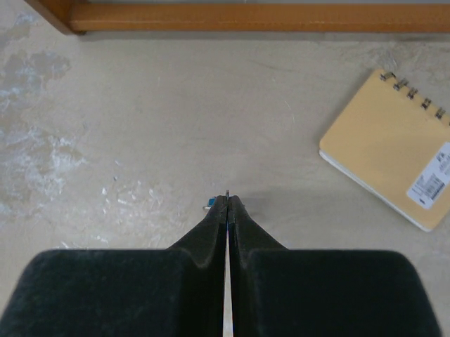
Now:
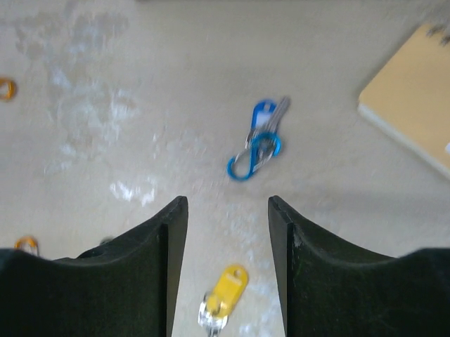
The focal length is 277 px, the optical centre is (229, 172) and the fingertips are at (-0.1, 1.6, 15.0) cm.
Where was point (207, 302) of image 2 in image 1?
out of view
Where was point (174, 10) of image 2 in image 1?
[122, 49]
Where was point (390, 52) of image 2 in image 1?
[348, 94]
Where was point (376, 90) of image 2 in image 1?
[336, 136]
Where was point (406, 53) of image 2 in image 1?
[363, 97]
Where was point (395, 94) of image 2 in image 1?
[355, 140]
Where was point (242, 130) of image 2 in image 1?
[201, 179]
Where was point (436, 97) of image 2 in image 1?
[394, 141]
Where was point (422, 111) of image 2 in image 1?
[381, 156]
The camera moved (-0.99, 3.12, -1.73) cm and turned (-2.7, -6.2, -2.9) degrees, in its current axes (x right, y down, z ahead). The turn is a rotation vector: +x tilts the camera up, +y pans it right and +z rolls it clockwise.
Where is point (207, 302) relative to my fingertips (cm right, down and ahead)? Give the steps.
Match in image 1: out of view, so can't triangulate
Depth ~ 23.8 cm
Right of the camera = (x - centre x) * depth / focal length = (207 - 229) * 23.8 / 277 = -1.9 cm
Down from the camera = (y - centre y) * depth / focal length = (302 - 172) * 23.8 / 277 = 11.2 cm
From the fingertips = (right, down, depth) - fingertips = (-1.9, 11.2, 23.8) - (-0.1, 1.6, 15.0) = (-1.8, 9.6, 8.8) cm
Between the fingers? no
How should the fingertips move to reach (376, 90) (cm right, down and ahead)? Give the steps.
Match in image 1: (336, 136)
Lens distortion: small
With the camera's turn undone = (336, 136) rotated by (2.7, 6.2, 2.9) degrees = (375, 127)
Shift in y = 127 - 90 = 37 px
Pixels from centre = 127 - 172 = -45 px
Depth = (focal length * move down - pixels from centre * move ahead) / shift = (277 * 3.12 - (-45) * (-1.73)) / 37 = (864.24 - 77.85) / 37 = 786.39 / 37 = 21.3 cm
Right of the camera ~ 11.5 cm
Down from the camera ~ -6.4 cm
From the fingertips = (right, down, depth) - fingertips = (11.5, -6.4, 21.3) - (-0.1, 1.6, 15.0) = (11.6, -8.0, 6.3) cm
Between the fingers? no
